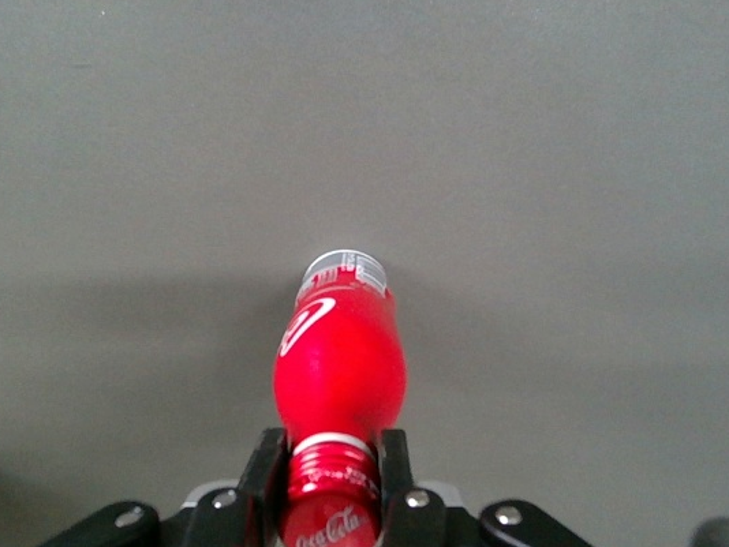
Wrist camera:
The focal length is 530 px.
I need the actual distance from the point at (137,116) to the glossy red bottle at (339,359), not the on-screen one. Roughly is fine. 19 cm
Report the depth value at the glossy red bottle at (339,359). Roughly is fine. 17 cm
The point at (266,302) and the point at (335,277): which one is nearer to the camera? the point at (335,277)
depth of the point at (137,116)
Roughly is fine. 27 cm
